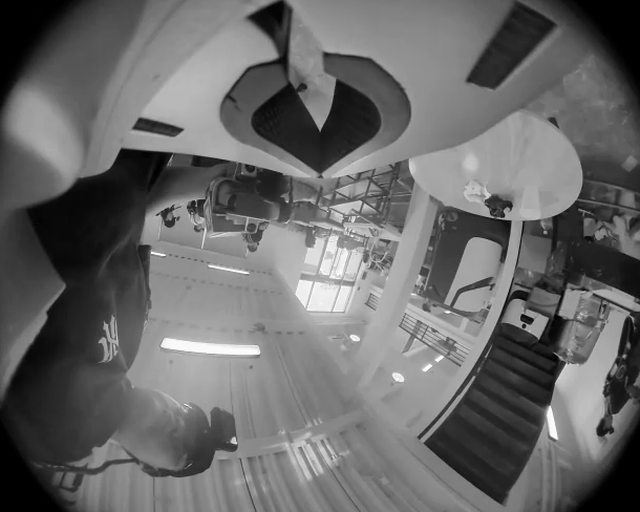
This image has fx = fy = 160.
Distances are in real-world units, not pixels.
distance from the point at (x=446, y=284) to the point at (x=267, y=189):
1.90 metres
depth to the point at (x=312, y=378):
1.90 metres
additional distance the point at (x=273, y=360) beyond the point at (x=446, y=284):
0.61 metres
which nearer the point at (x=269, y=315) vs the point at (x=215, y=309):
the point at (x=215, y=309)
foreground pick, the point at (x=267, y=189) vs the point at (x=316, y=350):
the point at (x=267, y=189)
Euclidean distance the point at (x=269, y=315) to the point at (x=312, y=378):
1.70 metres
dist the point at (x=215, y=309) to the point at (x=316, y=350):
2.08 metres
